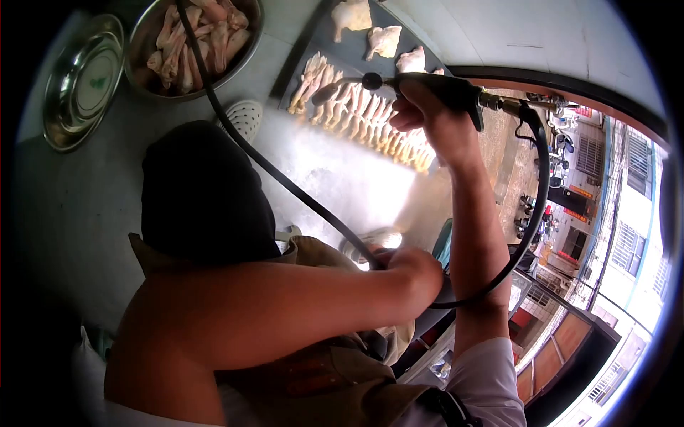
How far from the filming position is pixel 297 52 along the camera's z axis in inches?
19.03

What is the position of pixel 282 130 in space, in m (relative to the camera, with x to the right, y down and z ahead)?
(-0.177, -0.225, 0.596)

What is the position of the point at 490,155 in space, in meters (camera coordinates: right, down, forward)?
(2.102, -0.744, 2.560)

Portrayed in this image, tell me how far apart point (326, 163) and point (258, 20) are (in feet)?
1.599

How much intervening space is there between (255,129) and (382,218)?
2.018 feet

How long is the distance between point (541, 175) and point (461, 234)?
0.453 feet

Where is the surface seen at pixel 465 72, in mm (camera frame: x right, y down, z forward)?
(596, -657, 794)

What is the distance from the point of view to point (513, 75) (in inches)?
23.83

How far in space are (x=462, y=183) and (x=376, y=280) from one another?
0.143 meters

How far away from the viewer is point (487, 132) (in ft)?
7.615

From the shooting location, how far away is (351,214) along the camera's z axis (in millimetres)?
827

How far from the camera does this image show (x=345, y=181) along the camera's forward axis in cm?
76.1

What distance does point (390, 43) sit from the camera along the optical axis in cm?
54.2

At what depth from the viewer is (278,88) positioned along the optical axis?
522 mm

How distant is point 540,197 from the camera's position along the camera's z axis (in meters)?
0.138

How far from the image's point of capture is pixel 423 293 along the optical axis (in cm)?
20.3
